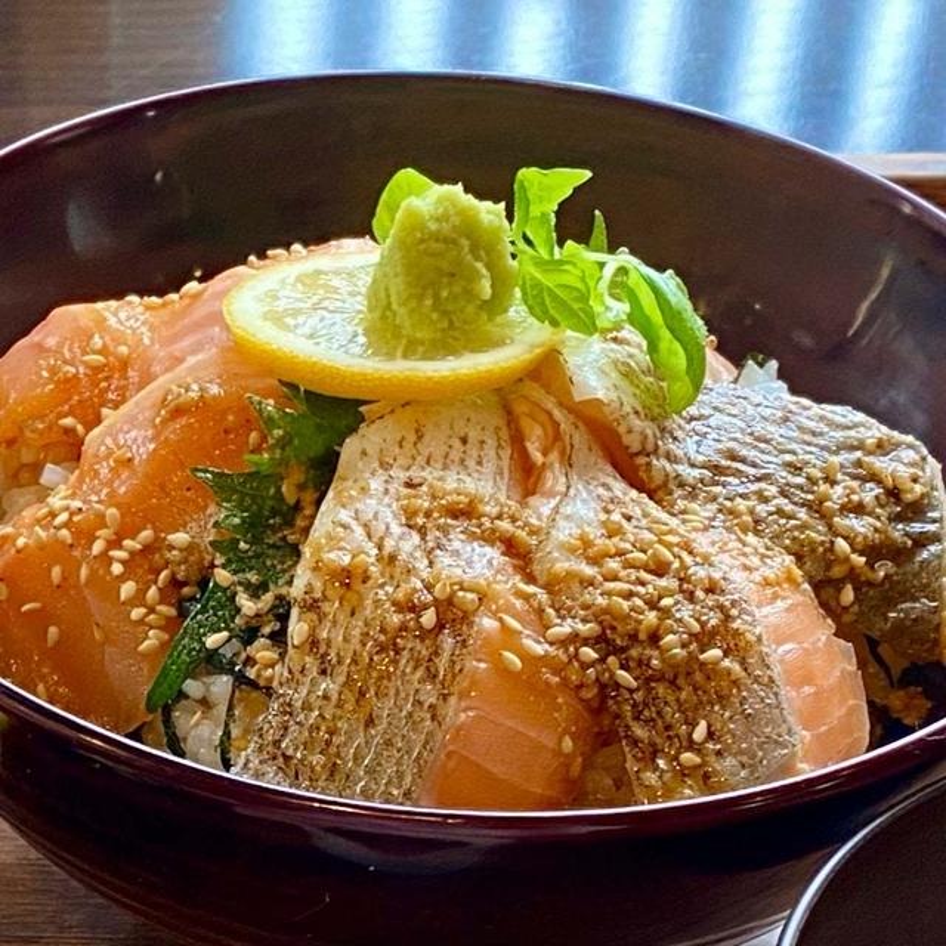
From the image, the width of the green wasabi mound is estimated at 2.3 centimetres.
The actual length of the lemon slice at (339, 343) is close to 5.2 centimetres.
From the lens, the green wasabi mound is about 35.5 centimetres away.
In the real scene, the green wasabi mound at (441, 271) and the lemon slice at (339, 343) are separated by 2.1 centimetres, point to point.
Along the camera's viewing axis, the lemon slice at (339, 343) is 36.0 centimetres out.
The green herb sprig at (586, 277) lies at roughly 36.6 centimetres from the camera.
